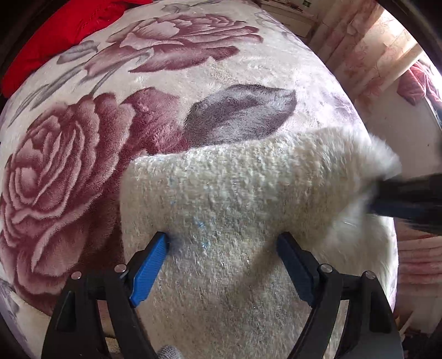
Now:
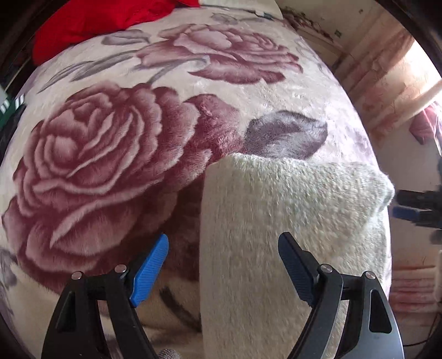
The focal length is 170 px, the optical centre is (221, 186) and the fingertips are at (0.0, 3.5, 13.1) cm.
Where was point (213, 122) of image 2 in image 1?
[148, 117]
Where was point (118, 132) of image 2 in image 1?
[64, 151]
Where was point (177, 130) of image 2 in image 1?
[113, 136]
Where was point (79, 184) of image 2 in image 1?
[41, 210]
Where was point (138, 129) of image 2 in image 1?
[80, 144]
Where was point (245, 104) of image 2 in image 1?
[187, 88]
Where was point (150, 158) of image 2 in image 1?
[91, 172]
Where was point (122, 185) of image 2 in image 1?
[72, 204]
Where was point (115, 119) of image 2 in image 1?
[62, 139]
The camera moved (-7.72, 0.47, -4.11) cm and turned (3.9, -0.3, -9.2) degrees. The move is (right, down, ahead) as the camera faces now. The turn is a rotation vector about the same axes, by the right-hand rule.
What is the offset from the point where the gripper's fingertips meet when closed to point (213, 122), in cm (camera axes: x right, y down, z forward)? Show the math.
In image 1: (148, 117)
Lens distortion: too large to triangulate
Depth by eye ≈ 27.5 cm
Right of the camera ≈ -1.5 cm
Down from the camera ≈ -11.1 cm
From the fingertips = (right, down, depth) − fingertips = (-1.5, -11.1, 27.5) − (0.0, 3.5, 13.1) = (-1.5, -14.6, 14.4) cm
Between the fingers? no
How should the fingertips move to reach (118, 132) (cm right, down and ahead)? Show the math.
In image 1: (64, 151)
Lens distortion: too large to triangulate
Depth by eye ≈ 23.6 cm
Right of the camera ≈ -17.4 cm
Down from the camera ≈ -9.2 cm
From the fingertips = (right, down, depth) − fingertips = (-17.4, -9.2, 23.6) − (0.0, 3.5, 13.1) = (-17.4, -12.7, 10.5) cm
Between the fingers? no
